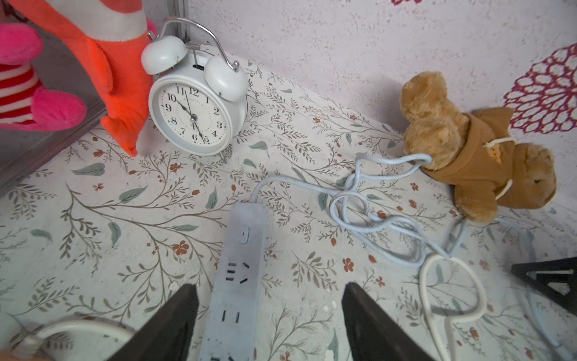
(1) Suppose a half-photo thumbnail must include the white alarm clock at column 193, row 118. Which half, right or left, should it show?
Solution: left
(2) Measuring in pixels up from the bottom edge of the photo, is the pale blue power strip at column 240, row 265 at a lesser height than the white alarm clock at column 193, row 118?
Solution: yes
